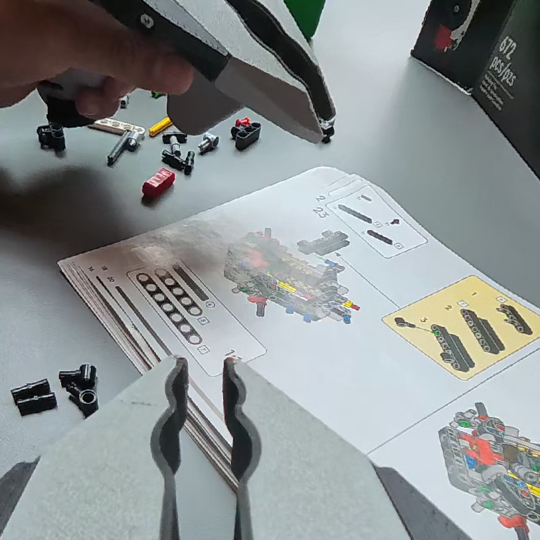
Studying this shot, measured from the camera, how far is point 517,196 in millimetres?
400

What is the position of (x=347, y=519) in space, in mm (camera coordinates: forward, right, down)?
(79, 12, 39)

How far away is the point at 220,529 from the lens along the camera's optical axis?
0.615 ft

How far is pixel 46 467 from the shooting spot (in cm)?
8.5

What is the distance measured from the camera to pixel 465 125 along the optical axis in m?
0.459

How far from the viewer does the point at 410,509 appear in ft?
0.271

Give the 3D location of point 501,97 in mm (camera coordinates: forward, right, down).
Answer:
(462, 163, -114)

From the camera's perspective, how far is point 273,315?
10.82 inches

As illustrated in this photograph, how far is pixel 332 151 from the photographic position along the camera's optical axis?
0.404 m

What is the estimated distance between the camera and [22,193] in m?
0.314

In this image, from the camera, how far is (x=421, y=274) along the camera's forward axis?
1.056 ft
